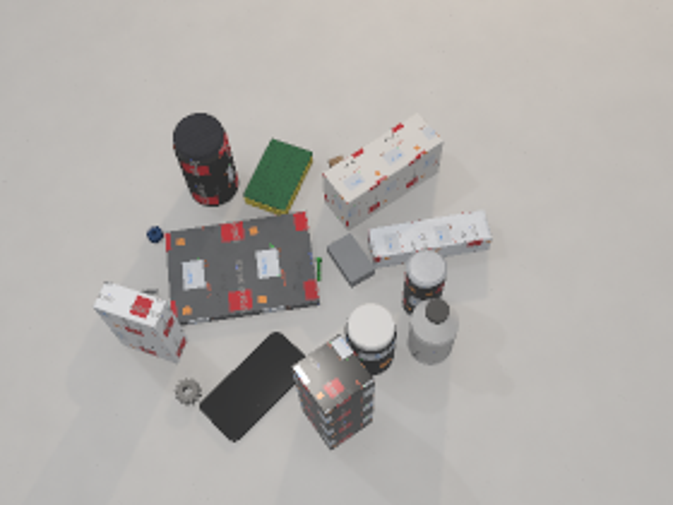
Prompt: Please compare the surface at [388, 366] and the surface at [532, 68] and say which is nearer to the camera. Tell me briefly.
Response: The surface at [388, 366] is closer.

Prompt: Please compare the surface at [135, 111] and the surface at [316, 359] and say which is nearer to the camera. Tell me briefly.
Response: The surface at [316, 359] is closer.

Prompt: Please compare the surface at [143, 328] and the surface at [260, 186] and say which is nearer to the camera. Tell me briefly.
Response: The surface at [143, 328] is closer.

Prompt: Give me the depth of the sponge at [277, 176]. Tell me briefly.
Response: Estimated at 133 cm.

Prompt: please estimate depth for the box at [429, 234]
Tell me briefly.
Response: The depth is 127 cm.

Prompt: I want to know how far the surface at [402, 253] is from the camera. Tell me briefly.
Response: It's 126 cm away.

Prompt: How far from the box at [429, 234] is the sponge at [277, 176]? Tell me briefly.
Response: Best guess: 25 cm.

